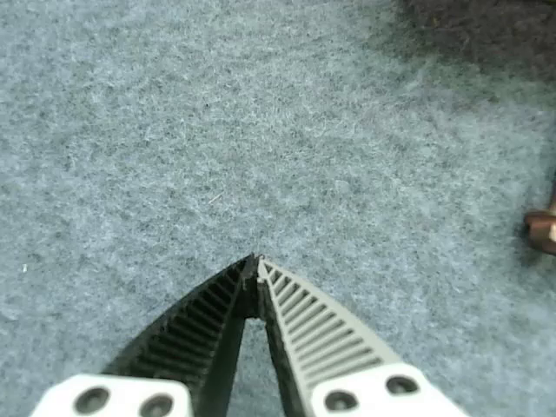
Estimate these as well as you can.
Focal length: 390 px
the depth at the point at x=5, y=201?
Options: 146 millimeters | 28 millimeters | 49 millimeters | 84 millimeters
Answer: 146 millimeters
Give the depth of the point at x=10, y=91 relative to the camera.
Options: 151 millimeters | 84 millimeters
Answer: 151 millimeters
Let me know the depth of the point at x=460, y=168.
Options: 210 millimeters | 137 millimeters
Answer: 137 millimeters
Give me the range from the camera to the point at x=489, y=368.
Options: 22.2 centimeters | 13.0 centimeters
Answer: 13.0 centimeters
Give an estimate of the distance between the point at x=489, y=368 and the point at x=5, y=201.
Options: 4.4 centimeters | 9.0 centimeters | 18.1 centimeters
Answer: 18.1 centimeters
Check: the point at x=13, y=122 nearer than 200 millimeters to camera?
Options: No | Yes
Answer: Yes
